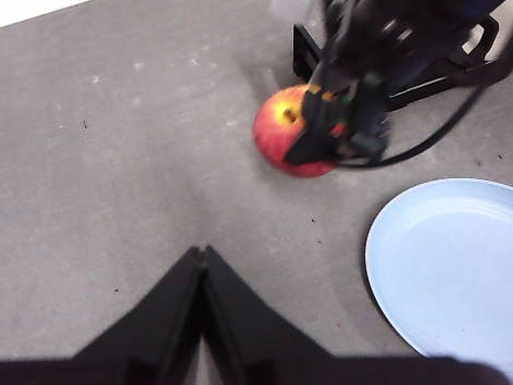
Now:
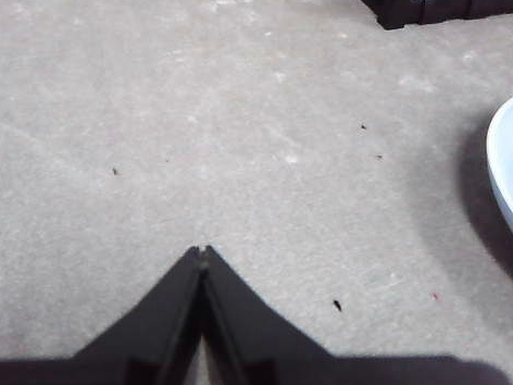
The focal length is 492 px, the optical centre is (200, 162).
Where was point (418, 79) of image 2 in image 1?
[349, 176]
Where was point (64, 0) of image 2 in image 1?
[134, 140]
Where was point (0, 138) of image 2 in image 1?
[124, 256]
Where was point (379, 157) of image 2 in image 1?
[319, 241]
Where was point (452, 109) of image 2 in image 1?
[366, 198]
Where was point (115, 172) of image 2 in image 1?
hidden
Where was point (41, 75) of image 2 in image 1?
[134, 208]
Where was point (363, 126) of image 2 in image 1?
[312, 219]
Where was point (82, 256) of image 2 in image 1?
hidden
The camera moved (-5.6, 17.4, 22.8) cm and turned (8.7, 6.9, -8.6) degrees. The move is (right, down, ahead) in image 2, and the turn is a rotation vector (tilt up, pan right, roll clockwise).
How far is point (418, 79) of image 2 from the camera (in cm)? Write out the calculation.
Same point in image 1: (349, 176)
Lens distortion: small
Corrected for the turn = (349, 176) rotated by (-8.7, -6.9, 8.6) degrees = (279, 268)
Parallax in y = 268 - 79 = 189 px
Pixels from centre = 268 - 162 = 106 px
Depth = (focal length · move down - pixels from centre · move ahead) / parallax = (492 · 17.4 - 106 · 22.8) / 189 = (8560.8 - 2416.8) / 189 = 6144 / 189 = 32.5 cm
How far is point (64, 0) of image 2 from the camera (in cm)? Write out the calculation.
Same point in image 1: (134, 140)
Lens distortion: small
Corrected for the turn = (134, 140) rotated by (-8.7, -6.9, 8.6) degrees = (71, 201)
Parallax in y = 201 - 0 = 201 px
Pixels from centre = 201 - 162 = 39 px
Depth = (focal length · move down - pixels from centre · move ahead) / parallax = (492 · 17.4 - 39 · 22.8) / 201 = (8560.8 - 889.2) / 201 = 7671.6 / 201 = 38.2 cm
